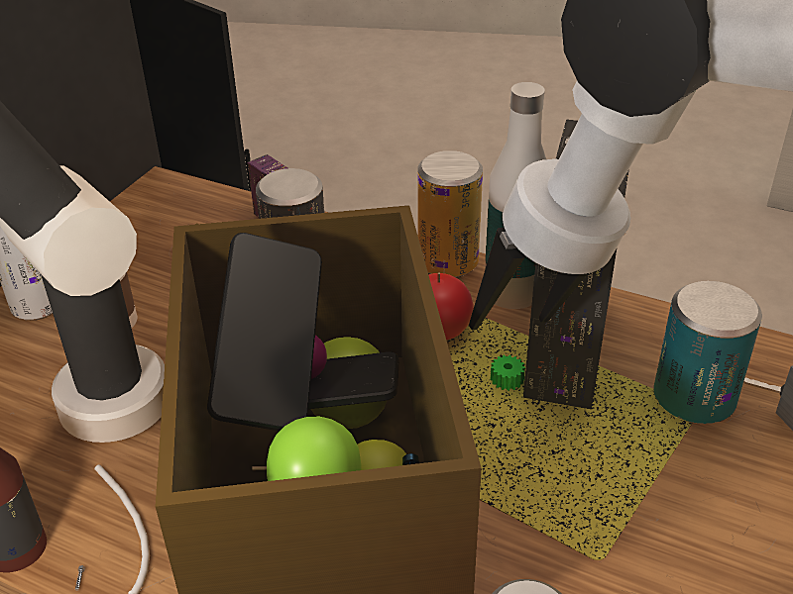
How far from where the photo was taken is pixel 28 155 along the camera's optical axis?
0.692 m

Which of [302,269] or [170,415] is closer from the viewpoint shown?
[170,415]

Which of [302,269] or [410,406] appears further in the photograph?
[410,406]

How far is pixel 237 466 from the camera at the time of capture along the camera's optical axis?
2.715 ft

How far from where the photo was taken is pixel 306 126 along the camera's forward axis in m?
3.118

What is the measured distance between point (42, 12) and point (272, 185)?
0.299 meters

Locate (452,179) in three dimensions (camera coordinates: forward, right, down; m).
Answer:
(0.960, 0.055, -0.116)

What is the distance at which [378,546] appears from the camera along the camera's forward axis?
639 millimetres

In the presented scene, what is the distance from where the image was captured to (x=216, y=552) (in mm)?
620

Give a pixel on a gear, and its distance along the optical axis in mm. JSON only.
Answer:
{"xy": [508, 372], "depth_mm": 894}

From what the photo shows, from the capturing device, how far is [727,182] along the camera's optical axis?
2820 mm

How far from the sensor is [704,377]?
82.3cm

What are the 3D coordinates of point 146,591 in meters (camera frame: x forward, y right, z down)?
(0.737, -0.190, 0.224)

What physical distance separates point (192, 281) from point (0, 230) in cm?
22.2

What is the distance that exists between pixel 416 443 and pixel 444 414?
0.577 feet

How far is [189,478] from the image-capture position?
683mm

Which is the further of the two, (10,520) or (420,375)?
(420,375)

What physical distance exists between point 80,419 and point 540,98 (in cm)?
49.1
